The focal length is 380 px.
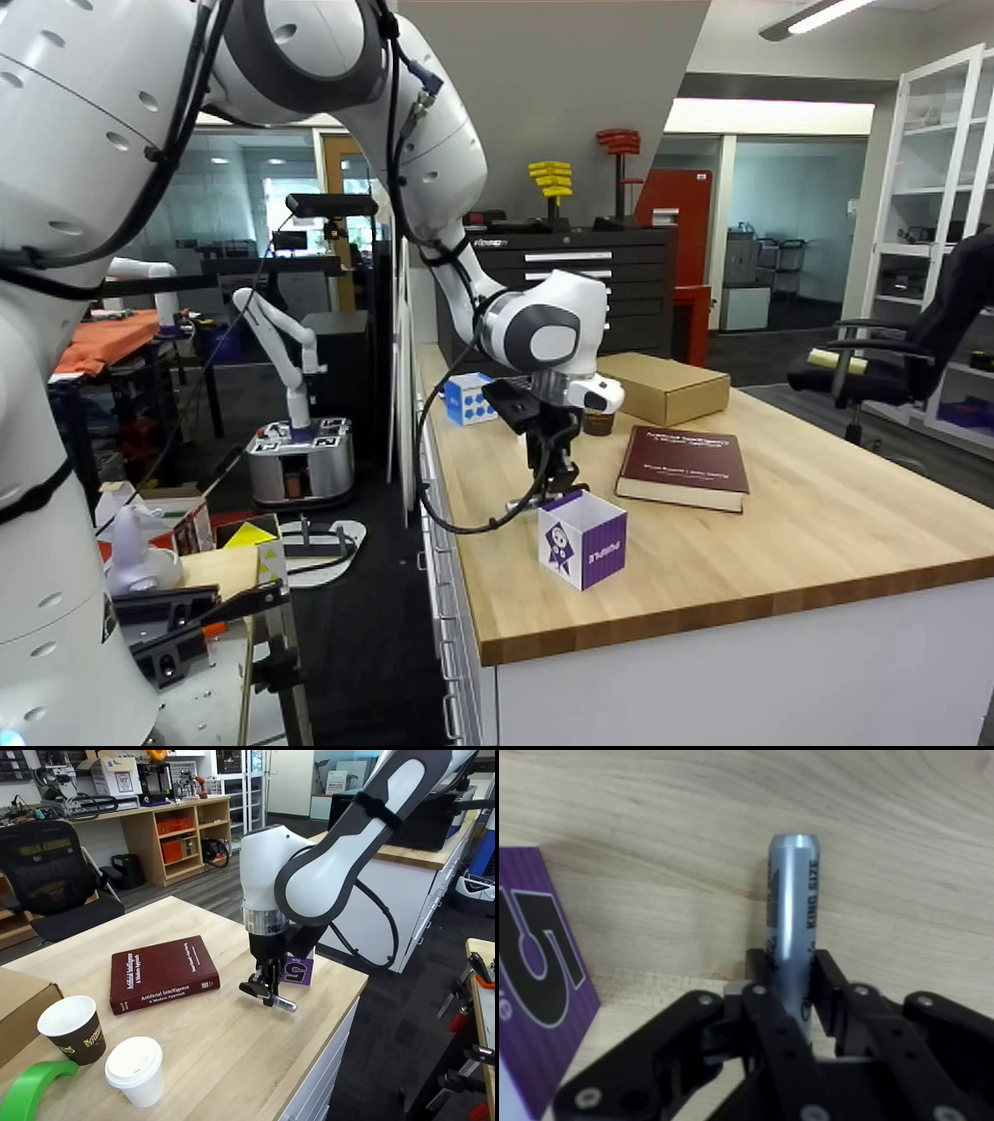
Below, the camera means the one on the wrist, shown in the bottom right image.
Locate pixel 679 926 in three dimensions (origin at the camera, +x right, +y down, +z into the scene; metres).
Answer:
(-0.032, -0.004, 0.177)

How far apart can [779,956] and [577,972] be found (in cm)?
8.8

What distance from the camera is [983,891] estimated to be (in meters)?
0.20

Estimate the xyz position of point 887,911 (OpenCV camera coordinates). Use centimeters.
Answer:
(6.9, -1.2, 19.3)

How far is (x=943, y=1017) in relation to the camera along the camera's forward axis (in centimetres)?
11.6

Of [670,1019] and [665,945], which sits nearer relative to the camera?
[670,1019]

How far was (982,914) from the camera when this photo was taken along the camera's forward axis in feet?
0.66

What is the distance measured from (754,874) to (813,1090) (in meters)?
0.12

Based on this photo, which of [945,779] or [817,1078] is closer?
[817,1078]

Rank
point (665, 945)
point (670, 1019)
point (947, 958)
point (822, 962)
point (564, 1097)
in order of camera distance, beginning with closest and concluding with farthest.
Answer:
point (564, 1097) → point (670, 1019) → point (822, 962) → point (665, 945) → point (947, 958)

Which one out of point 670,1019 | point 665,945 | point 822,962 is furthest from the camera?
point 665,945

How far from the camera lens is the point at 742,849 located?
0.570 feet

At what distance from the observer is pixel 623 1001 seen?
0.18 metres

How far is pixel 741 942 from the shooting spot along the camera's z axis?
184 mm

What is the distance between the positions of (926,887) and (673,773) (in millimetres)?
132

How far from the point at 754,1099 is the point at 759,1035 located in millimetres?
17

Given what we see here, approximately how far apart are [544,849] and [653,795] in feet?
0.17

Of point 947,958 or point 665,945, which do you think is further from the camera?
point 947,958

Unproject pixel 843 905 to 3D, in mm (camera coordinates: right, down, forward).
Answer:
(47, -14, 188)

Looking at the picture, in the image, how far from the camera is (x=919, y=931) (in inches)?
7.80

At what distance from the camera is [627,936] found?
17.5 centimetres

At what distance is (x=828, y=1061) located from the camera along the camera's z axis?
0.10 metres

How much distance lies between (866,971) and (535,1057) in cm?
15.4
